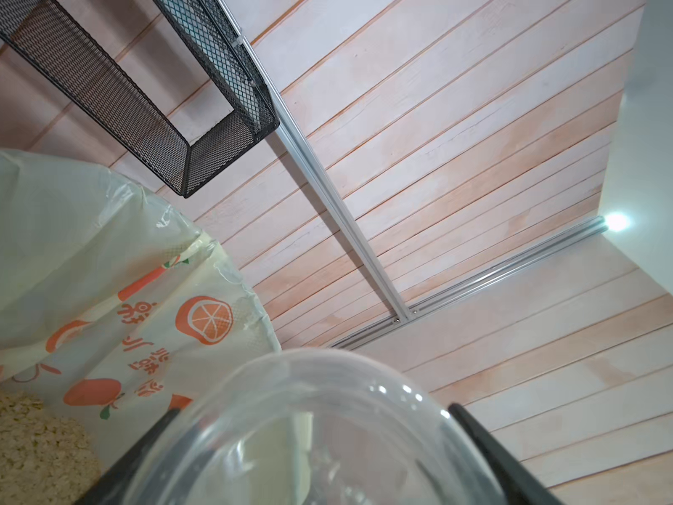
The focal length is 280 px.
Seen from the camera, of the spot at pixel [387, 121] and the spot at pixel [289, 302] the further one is the spot at pixel [289, 302].
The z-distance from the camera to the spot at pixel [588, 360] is 68.5cm.
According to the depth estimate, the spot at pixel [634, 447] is 59.4cm from the camera.
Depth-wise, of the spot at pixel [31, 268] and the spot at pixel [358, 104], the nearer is the spot at pixel [31, 268].
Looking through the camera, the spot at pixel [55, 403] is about 24.3cm away.
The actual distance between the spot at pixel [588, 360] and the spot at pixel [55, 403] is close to 95.5cm.
